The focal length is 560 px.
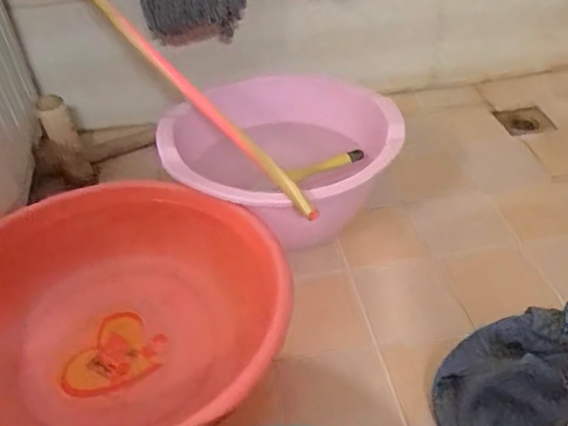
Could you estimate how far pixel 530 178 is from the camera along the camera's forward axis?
1.097m

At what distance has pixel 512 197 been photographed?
1.047 metres

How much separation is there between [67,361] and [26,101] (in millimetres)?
512

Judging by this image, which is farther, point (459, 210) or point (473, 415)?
point (459, 210)

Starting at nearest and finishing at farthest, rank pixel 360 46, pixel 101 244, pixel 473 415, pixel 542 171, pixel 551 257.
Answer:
pixel 473 415 < pixel 101 244 < pixel 551 257 < pixel 542 171 < pixel 360 46

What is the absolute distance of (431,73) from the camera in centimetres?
132.8

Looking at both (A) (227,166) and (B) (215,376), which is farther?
(A) (227,166)

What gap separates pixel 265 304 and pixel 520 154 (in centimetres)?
70.3

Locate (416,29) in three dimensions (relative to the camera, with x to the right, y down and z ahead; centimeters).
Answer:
(30.4, -41.9, 128.5)

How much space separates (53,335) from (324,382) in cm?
37.1

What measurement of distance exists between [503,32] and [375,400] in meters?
1.002

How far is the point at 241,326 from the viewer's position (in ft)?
2.393

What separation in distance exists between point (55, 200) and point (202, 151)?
11.59 inches

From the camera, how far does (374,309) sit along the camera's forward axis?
0.858 meters

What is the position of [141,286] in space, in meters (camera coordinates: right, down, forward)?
(-0.204, 0.106, 0.795)

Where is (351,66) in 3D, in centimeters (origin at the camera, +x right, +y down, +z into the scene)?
(15.3, -33.1, 126.8)

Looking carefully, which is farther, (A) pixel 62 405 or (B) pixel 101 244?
(B) pixel 101 244

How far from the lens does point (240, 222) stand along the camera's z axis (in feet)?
2.692

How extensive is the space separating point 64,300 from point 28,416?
0.166 meters

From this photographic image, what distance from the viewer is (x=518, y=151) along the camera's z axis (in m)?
1.163

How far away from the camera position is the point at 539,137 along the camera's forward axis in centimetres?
121.1

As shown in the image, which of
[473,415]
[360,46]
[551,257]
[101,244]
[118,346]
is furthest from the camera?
[360,46]

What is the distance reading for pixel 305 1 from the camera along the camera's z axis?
3.717 feet
